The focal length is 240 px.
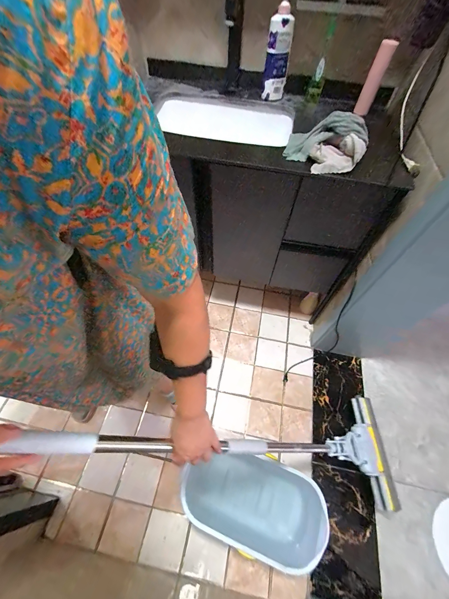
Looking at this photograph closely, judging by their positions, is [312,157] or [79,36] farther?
[312,157]

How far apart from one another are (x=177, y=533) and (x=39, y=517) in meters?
0.462

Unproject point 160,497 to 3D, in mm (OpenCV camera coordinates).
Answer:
(-239, 741, 913)

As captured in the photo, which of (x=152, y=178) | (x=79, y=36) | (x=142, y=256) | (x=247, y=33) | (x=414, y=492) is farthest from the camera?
(x=414, y=492)

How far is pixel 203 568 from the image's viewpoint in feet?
2.757

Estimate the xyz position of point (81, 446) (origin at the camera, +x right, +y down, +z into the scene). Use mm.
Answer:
(-208, 215, 356)

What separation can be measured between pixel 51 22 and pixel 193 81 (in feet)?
3.613

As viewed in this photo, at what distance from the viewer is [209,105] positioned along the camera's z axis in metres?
0.979

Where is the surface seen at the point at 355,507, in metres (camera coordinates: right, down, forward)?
(0.490, 0.774, 0.909)

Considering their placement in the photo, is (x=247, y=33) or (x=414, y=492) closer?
(x=247, y=33)

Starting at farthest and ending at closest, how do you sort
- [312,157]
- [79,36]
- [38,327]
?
[312,157] > [38,327] > [79,36]

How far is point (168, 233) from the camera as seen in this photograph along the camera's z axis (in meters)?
0.227

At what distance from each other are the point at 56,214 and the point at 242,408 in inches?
42.72

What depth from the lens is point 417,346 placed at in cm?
130.6

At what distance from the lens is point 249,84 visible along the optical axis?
89.4 cm

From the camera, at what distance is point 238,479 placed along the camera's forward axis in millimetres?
963

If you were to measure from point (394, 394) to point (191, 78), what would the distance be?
1.613 m

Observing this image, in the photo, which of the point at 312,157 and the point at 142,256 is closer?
the point at 142,256

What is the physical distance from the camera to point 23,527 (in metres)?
0.759

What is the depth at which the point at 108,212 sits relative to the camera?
17.1 centimetres

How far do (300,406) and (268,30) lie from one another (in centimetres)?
138.2

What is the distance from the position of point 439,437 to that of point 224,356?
97.9 cm

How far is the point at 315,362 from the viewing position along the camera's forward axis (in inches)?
47.02
